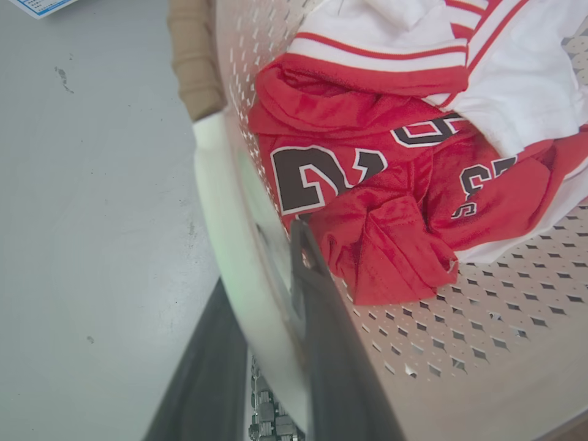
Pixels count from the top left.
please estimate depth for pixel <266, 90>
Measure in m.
0.195
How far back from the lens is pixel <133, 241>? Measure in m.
0.436
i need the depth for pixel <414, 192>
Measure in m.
0.260
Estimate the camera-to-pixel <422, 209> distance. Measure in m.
0.268
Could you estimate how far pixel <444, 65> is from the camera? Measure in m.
0.189
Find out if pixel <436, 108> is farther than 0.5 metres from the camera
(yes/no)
No
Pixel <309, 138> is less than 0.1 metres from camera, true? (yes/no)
No
